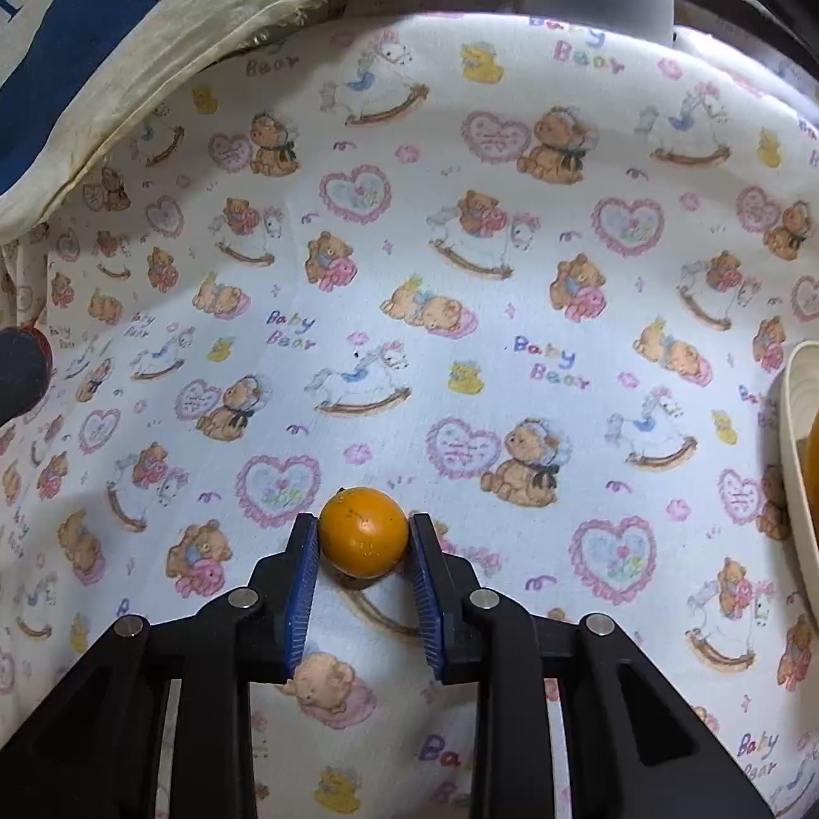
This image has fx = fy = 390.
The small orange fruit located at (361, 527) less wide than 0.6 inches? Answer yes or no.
No.
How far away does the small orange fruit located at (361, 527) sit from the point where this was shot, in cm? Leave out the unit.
11.2
